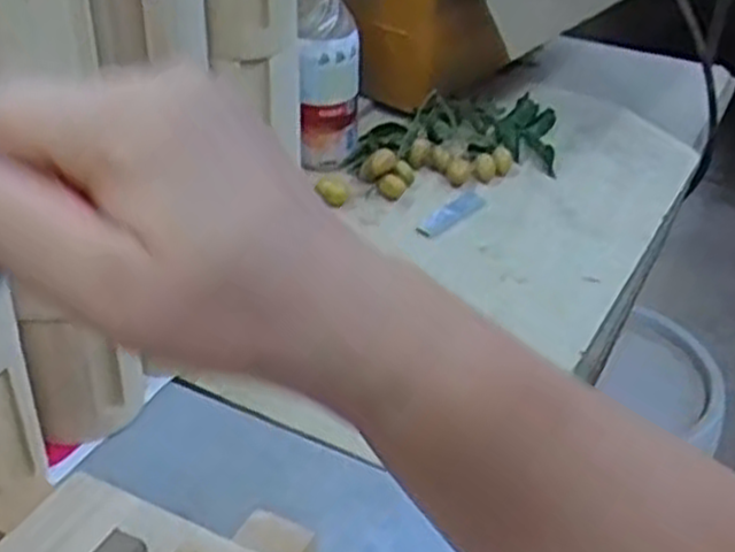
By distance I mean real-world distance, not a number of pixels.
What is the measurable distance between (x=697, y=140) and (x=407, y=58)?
295 mm

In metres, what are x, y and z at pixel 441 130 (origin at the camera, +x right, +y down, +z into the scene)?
(0.070, -0.137, 0.861)

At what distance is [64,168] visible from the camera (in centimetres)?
20.2

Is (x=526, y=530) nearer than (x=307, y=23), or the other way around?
(x=526, y=530)

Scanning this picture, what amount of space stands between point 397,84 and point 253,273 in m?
0.731

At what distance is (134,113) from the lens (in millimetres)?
201

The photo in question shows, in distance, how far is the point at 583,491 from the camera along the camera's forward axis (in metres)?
0.255

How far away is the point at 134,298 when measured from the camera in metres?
0.199

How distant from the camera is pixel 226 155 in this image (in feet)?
0.691

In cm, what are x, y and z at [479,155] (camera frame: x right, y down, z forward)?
(10.2, -10.9, 82.7)

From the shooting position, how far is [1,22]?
0.418 m

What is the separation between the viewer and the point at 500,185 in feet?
2.695

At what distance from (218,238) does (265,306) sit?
0.019 meters

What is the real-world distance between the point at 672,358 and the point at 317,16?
2.097 ft

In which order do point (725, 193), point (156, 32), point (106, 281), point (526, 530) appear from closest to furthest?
point (106, 281) → point (526, 530) → point (156, 32) → point (725, 193)

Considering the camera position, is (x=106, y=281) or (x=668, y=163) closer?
(x=106, y=281)

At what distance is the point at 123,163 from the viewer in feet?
0.654

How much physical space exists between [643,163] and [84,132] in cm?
72.9

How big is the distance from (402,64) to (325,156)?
0.136m

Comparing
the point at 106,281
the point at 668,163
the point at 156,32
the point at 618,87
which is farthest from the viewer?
the point at 618,87

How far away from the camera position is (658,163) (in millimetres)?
856

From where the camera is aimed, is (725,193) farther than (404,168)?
Yes

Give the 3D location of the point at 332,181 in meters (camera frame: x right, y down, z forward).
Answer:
(-0.031, -0.083, 0.801)
